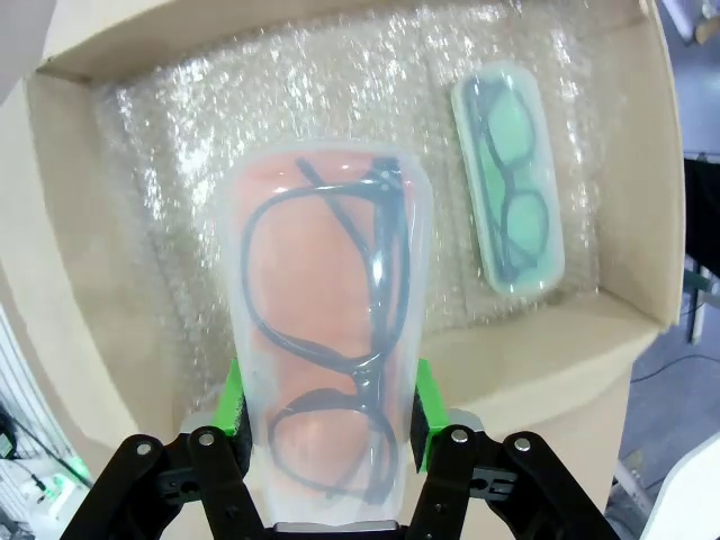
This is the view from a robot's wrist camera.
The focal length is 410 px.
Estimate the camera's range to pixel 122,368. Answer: 0.205 meters or so.
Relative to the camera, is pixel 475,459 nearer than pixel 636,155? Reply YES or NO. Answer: YES.
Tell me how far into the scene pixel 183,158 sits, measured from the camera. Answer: Looks like 0.260 meters.
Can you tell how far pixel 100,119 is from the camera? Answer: Looks like 0.210 meters.
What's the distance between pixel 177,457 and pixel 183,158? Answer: Roughly 0.228 meters.
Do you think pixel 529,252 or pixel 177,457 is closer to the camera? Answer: Pretty sure it's pixel 177,457.
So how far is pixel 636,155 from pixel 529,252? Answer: Just about 0.108 meters.
